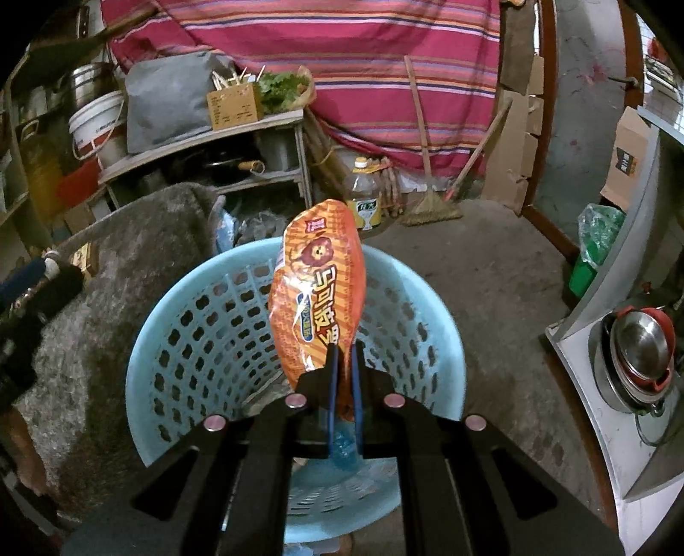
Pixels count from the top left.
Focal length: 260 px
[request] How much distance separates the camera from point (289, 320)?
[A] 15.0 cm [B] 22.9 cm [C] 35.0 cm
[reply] A
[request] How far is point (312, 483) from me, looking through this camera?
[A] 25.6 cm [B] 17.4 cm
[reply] A
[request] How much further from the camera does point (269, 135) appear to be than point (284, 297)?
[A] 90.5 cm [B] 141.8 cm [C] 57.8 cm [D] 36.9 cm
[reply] C
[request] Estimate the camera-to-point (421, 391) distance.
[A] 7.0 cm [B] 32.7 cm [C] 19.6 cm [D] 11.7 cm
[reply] C
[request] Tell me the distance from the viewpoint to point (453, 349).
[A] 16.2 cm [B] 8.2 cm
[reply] A
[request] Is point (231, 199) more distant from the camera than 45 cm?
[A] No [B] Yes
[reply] B
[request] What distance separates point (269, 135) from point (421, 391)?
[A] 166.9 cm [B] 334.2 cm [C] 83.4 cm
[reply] C
